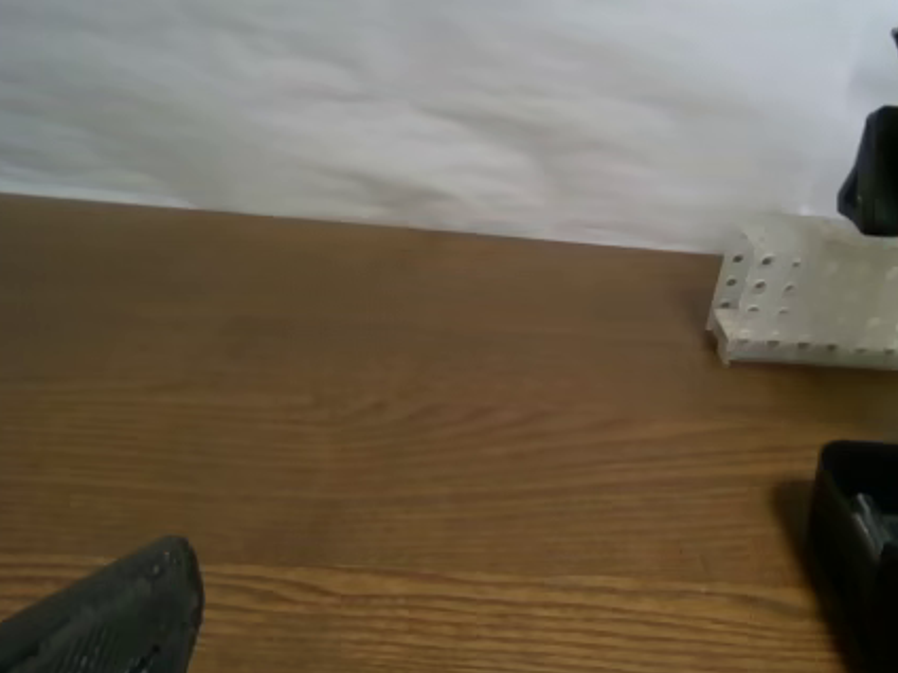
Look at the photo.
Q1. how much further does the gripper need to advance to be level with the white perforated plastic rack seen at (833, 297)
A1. 36.1 cm

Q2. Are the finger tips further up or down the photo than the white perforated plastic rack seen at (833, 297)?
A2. down

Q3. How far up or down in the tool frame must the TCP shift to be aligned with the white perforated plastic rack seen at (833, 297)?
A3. down by 11.3 cm

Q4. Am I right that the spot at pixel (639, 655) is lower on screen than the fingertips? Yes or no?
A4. yes

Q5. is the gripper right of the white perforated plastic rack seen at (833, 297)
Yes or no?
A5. no

